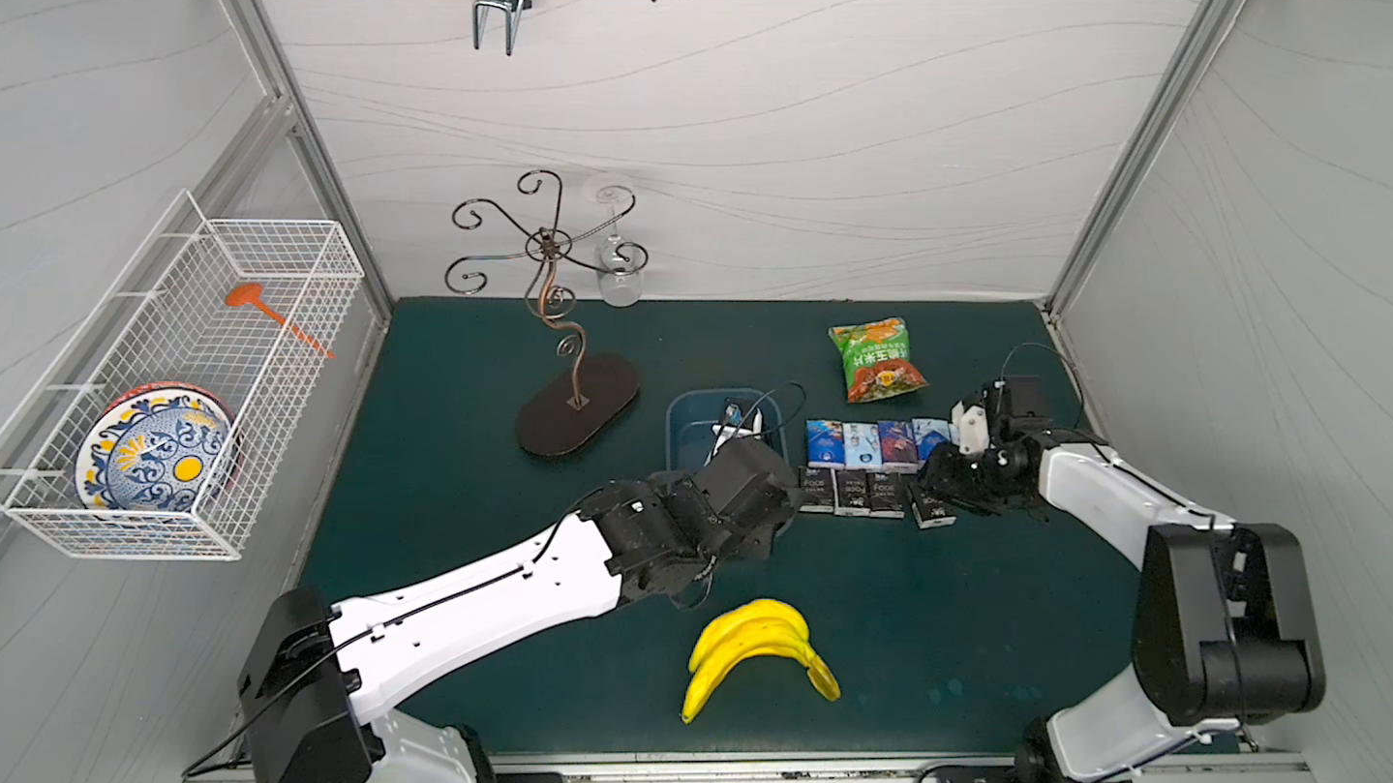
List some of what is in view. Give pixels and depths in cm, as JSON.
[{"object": "yellow banana bunch", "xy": [773, 628], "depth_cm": 82.2}, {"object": "metal scroll stand dark base", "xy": [550, 243], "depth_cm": 86.2}, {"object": "clear glass cup", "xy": [619, 285], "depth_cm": 101.4}, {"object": "green snack bag", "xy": [877, 360], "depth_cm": 109.9}, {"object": "orange plastic spoon", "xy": [250, 293], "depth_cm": 79.8}, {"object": "blue yellow patterned plate", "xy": [170, 445], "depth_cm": 63.8}]
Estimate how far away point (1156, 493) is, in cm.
56.5
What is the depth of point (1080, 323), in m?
1.240
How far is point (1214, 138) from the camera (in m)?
0.914
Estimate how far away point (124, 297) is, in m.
0.690
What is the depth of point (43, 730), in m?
0.604
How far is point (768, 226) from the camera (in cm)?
116.6
